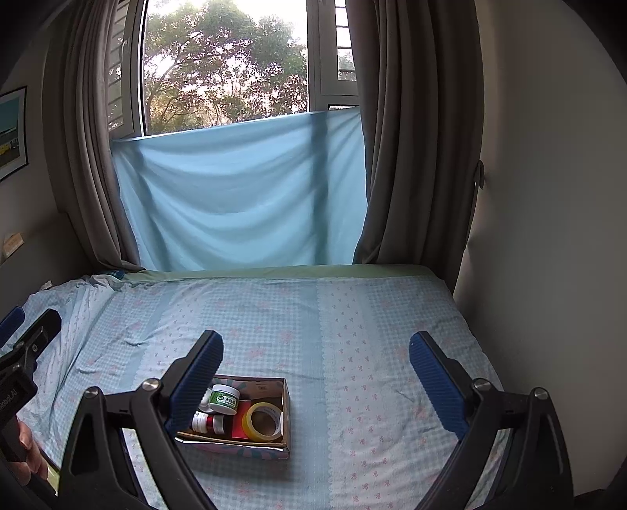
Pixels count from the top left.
Which is closer to where the photo was taken from, the spot at x=247, y=339 or the spot at x=337, y=149? Answer in a sentence. The spot at x=247, y=339 and the spot at x=337, y=149 differ in depth, and the closer of them is the spot at x=247, y=339.
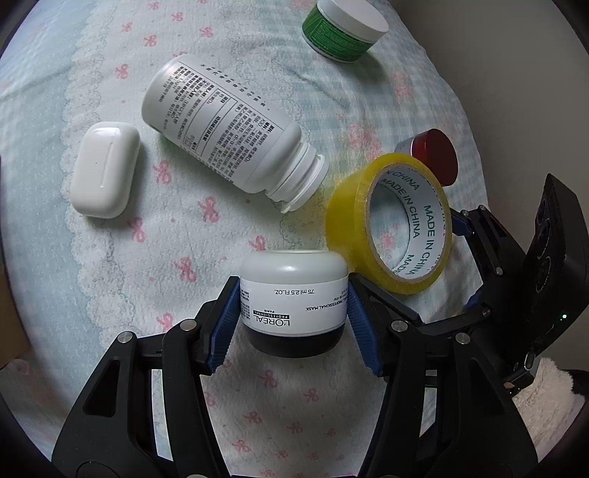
Which is closer to where the photo was taken from, the spot at x=198, y=96 or the spot at x=455, y=181? Answer in a sentence. The spot at x=198, y=96 and the spot at x=455, y=181 differ in depth, and the closer of them is the spot at x=198, y=96.
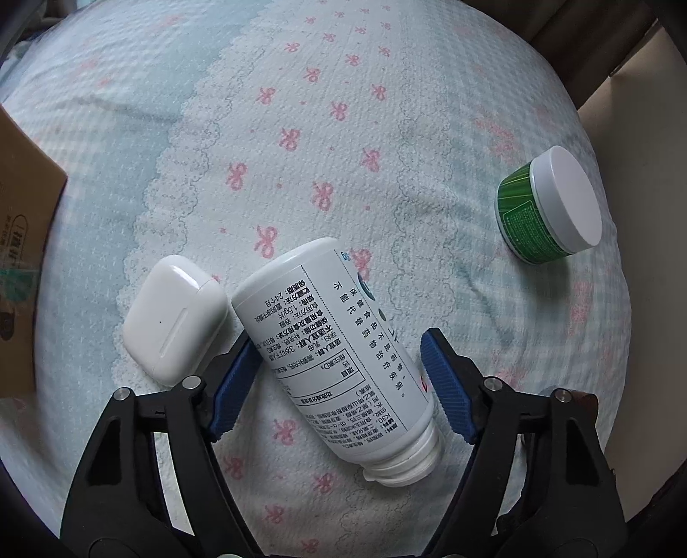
Which is closer to where the photo was taken from, the spot at x=253, y=79 or the spot at x=315, y=383? Answer in a sentence. The spot at x=253, y=79 and the spot at x=315, y=383 differ in depth, and the closer of them is the spot at x=315, y=383.
